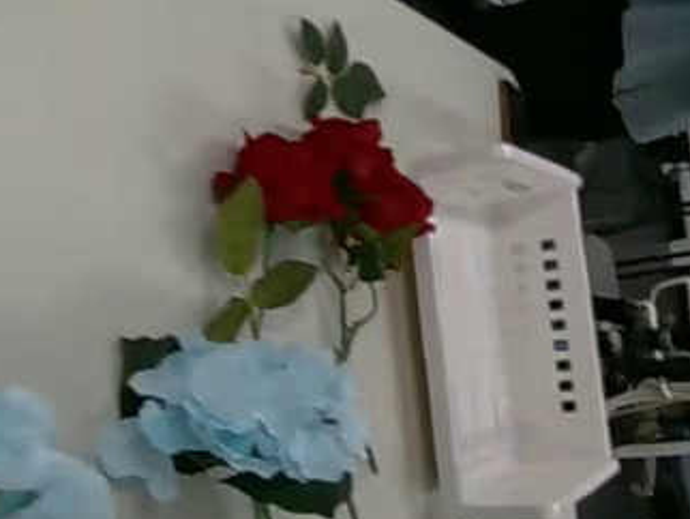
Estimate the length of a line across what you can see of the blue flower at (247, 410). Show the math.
True size: about 15.0 cm
Opposite edges: (111, 426), (354, 399)
Size in pixels = sqrt((354 - 111)^2 + (426 - 399)^2) = 244 px
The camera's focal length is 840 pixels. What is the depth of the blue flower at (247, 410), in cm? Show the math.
Depth = focal length * true size / size in pixels = 840 * 15.0 / 244 = 51.6 cm
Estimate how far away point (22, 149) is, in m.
0.47
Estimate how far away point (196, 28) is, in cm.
62.4
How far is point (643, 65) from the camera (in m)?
1.51
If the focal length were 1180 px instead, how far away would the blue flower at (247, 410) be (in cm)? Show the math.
Depth = focal length * true size / size in pixels = 1180 * 15.0 / 244 = 72.5 cm
